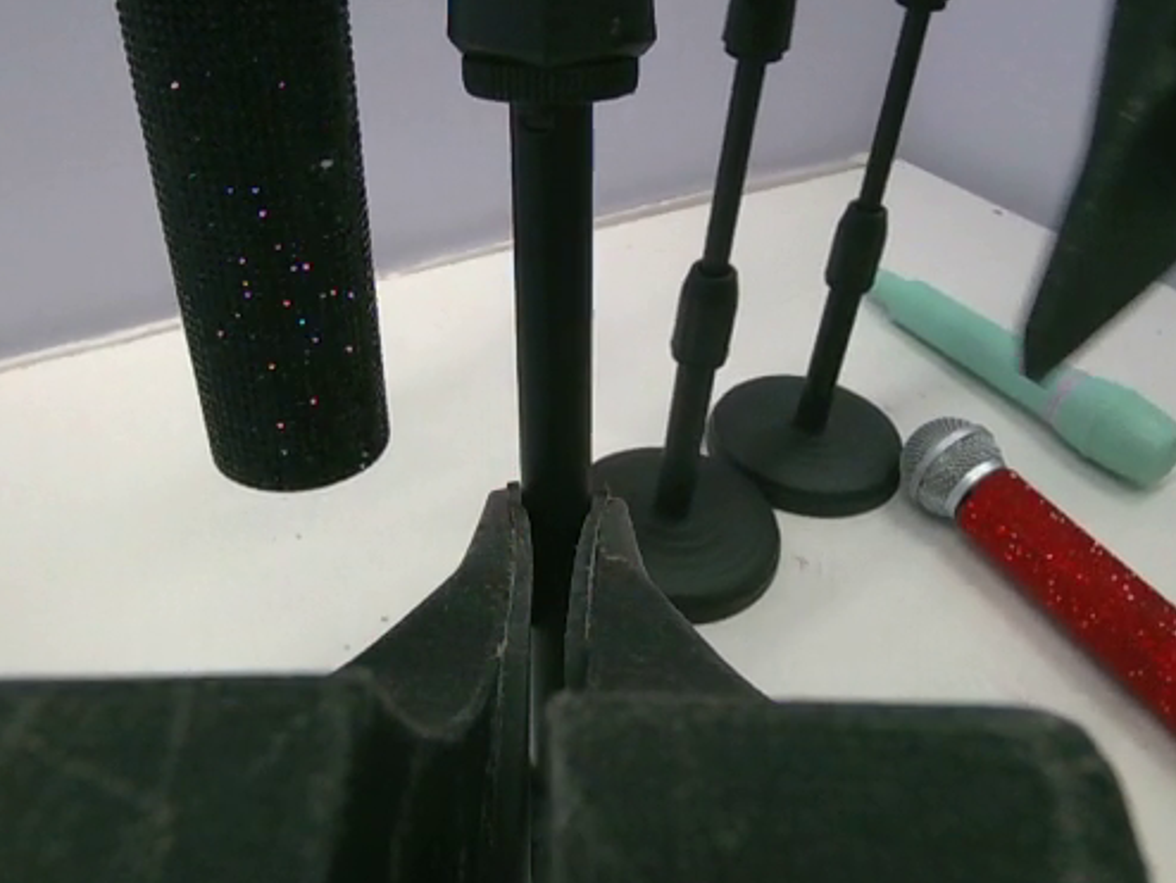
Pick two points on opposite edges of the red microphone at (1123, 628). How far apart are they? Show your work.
Real size ≈ 3.9 cm
Edge pixels: (1095, 659), (1156, 592)
Apparent size = √((1156 − 1095)² + (659 − 592)²) = 91 px
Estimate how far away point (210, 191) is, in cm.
16.1
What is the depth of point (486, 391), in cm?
54.8
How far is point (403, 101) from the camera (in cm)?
60.7
